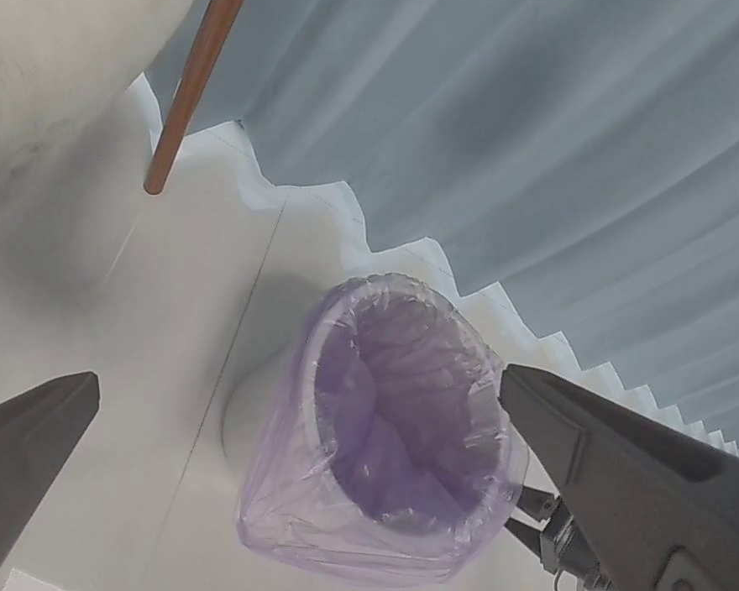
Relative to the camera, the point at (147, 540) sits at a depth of 42.6 cm.
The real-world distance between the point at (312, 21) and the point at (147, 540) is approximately 65.3 cm.
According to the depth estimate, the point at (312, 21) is 48.6 cm from the camera.
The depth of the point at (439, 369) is 47.3 cm.
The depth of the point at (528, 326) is 93.9 cm.
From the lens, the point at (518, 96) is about 50.9 cm away.
